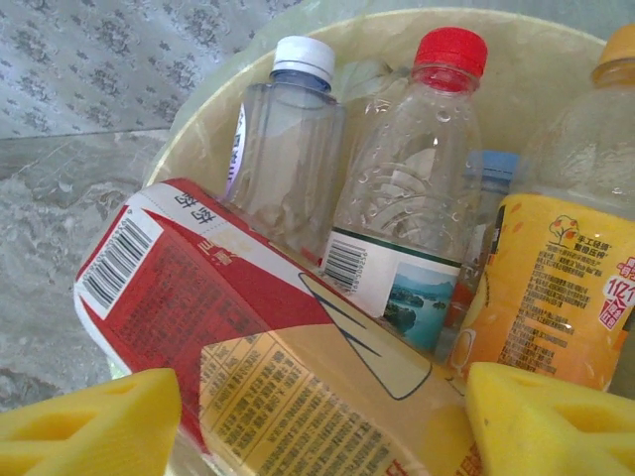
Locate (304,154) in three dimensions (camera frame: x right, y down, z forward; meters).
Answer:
(-0.007, -0.043, 0.196)

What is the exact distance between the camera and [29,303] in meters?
0.52

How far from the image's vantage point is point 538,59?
0.22m

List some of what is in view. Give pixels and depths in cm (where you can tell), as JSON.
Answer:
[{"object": "blue-capped bottle", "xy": [493, 164], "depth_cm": 20.1}, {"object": "orange-filled bottle", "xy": [556, 288], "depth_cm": 13.7}, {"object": "bin", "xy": [198, 129], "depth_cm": 20.2}, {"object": "clear ribbed bottle", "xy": [288, 139]}, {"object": "clear crinkled bottle", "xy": [417, 178]}]

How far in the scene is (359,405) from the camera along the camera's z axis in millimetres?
89

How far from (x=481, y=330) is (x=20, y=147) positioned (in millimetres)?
782

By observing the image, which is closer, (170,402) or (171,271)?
(170,402)

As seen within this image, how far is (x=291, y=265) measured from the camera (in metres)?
0.12

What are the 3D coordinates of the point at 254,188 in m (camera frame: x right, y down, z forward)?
(-0.031, -0.024, 0.187)

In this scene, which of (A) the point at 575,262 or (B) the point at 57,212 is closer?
(A) the point at 575,262

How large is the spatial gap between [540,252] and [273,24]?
0.18m

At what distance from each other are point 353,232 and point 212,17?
0.39 meters

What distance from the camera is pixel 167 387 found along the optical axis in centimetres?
8.7

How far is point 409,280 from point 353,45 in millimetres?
153

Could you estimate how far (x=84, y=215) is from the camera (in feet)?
1.87

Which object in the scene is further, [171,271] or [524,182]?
[524,182]

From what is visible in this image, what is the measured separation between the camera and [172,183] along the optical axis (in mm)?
138

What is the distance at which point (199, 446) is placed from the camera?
0.10 m
